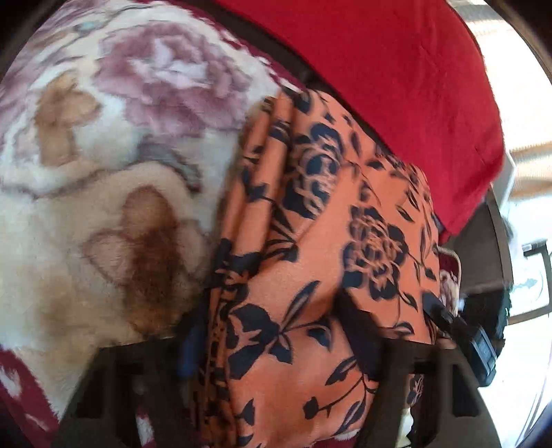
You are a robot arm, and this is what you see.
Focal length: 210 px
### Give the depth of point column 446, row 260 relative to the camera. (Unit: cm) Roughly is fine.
55 centimetres

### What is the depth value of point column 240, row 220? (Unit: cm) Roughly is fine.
10 centimetres

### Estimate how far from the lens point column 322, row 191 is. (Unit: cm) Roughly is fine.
10 centimetres

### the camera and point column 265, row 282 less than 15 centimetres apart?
yes

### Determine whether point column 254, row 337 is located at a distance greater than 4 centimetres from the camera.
yes

